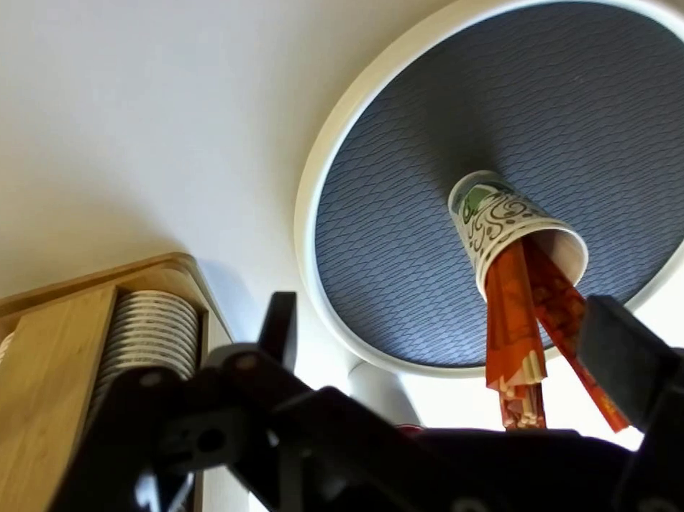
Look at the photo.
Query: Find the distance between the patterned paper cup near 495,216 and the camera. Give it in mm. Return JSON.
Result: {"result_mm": 427}
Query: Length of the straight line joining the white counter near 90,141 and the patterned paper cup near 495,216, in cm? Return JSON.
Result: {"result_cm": 34}
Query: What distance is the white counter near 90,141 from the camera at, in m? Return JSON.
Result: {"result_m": 0.44}
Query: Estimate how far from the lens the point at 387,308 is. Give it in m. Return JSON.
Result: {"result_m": 0.58}
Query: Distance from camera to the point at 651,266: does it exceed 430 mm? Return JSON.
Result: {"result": true}
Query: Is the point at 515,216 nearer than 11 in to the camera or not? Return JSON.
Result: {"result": false}
